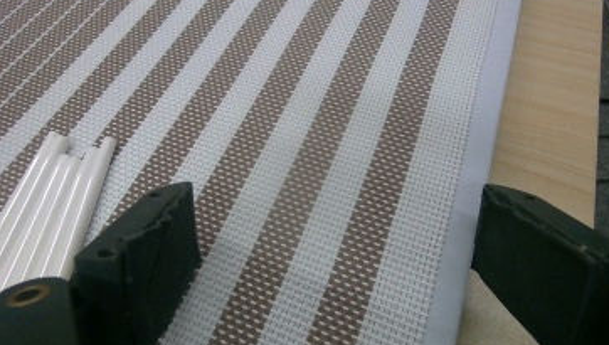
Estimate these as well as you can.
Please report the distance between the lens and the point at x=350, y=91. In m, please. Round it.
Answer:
0.13 m.
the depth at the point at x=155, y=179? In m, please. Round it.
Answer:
0.12 m.
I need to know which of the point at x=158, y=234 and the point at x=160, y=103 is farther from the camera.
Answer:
The point at x=160, y=103.
